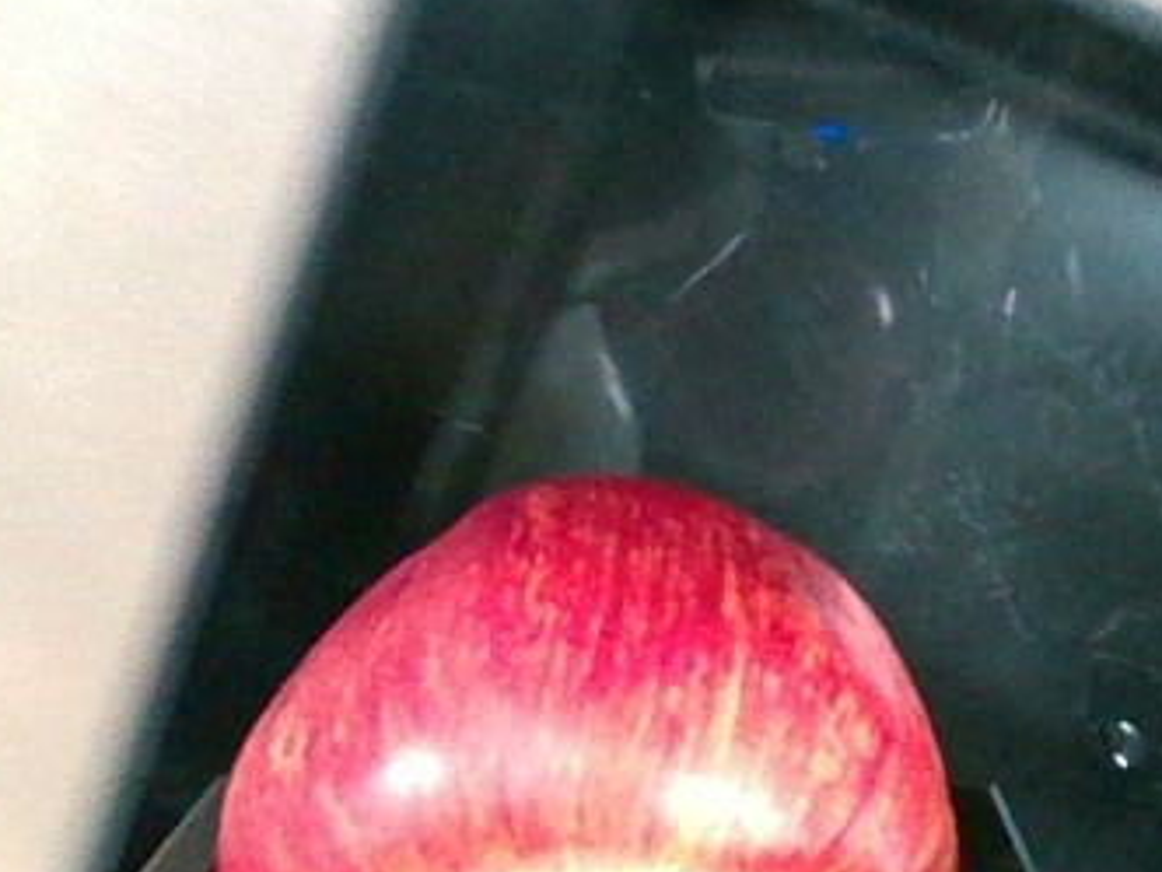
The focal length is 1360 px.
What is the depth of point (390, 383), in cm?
22.6
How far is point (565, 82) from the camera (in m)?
0.25
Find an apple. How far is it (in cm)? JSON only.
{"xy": [589, 859], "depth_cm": 11.1}
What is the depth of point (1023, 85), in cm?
24.6
